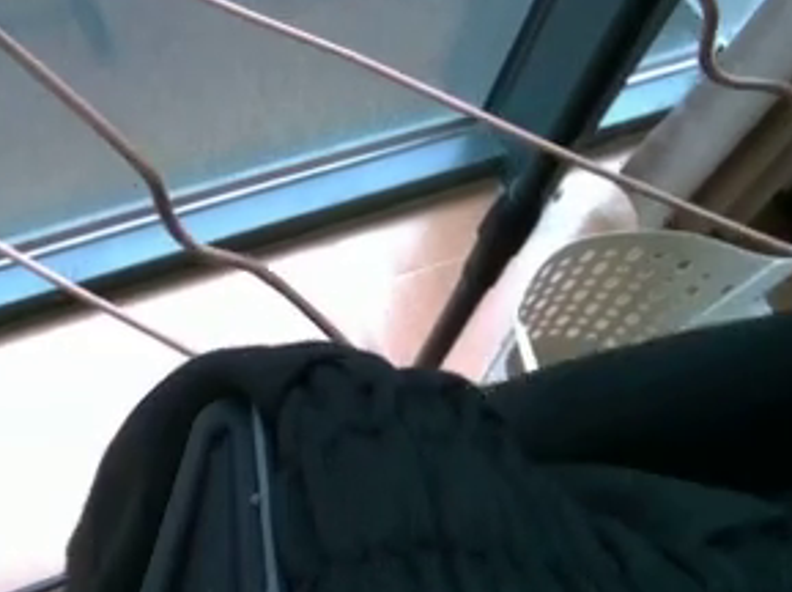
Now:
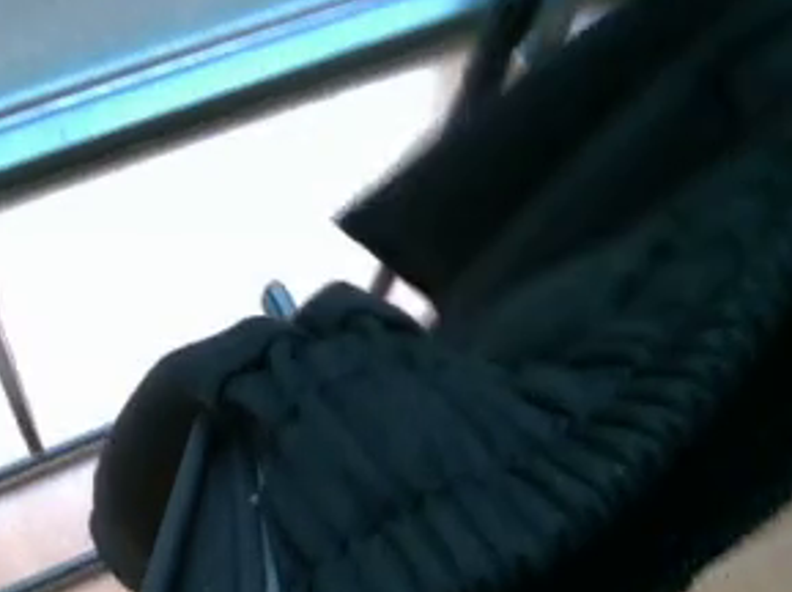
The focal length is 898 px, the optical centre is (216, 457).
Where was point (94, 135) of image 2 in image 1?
[105, 272]
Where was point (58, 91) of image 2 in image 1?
[71, 231]
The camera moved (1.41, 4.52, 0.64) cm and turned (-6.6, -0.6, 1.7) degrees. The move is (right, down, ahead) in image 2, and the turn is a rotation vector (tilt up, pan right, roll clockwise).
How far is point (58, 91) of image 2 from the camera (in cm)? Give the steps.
Match in image 1: (71, 231)
Lens distortion: small
Without the rotation = (71, 231) rotated by (6.6, 0.6, -1.7) degrees = (67, 122)
Parallax in y = 122 − 91 = 31 px
Pixels from centre = 122 − 457 = -335 px
Depth = (focal length × move down − pixels from centre × move ahead) / parallax = (898 × 4.52 − (-335) × 0.64) / 31 = (4058.96 − (-214.4)) / 31 = 4273.36 / 31 = 137.9 cm
